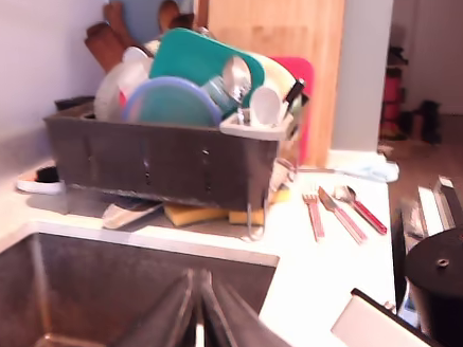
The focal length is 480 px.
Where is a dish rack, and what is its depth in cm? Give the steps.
Pixel: (197, 166)
Endpoints: (49, 136), (268, 189)
Size in the image = sqrt((268 - 49)**2 + (189 - 136)**2) = 225 px
Real size ~ 32.8 cm
Depth = focal length * real size / size in the image = 480 * 32.8 / 225 = 70.0 cm
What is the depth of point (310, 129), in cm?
97.9
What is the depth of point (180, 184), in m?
0.664
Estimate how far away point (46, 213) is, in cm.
78.7
